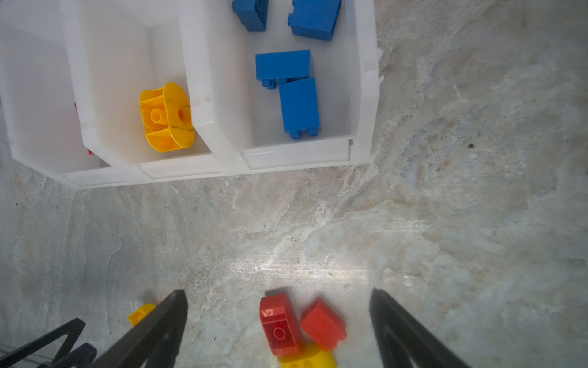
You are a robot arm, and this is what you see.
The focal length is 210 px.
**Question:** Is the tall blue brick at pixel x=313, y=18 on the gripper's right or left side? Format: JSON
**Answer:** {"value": "right"}

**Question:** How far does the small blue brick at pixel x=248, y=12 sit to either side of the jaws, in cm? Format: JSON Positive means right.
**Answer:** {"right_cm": -2.5}

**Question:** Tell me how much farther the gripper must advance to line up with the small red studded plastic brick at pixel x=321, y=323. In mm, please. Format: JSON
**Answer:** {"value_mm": 68}

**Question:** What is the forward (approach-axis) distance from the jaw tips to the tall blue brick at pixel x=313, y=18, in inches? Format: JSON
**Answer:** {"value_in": 6.3}

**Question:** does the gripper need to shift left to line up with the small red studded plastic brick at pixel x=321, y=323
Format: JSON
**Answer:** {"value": false}

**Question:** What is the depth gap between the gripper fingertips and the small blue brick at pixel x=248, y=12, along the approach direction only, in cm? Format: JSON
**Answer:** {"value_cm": 16.5}

